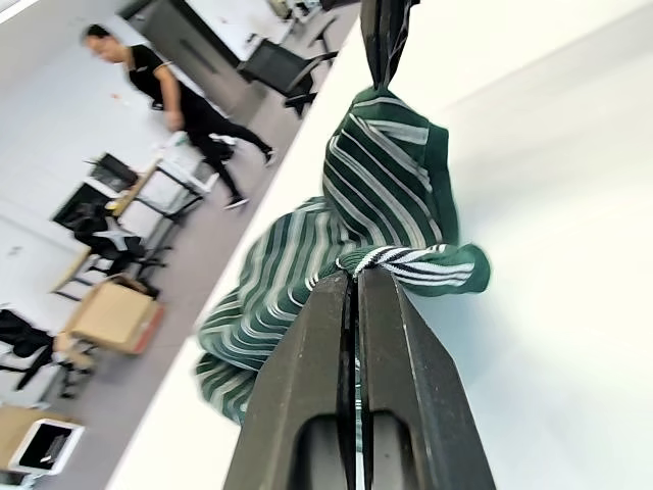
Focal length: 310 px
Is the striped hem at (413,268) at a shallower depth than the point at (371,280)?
No.
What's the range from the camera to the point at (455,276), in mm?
Roughly 111 mm.
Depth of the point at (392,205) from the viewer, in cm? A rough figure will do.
The camera is 20 cm from the point at (392,205).
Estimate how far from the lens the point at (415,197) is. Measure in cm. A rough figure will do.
Roughly 20 cm.
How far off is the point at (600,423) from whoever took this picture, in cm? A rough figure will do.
It's roughly 15 cm from the lens.
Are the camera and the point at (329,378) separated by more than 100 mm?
No.
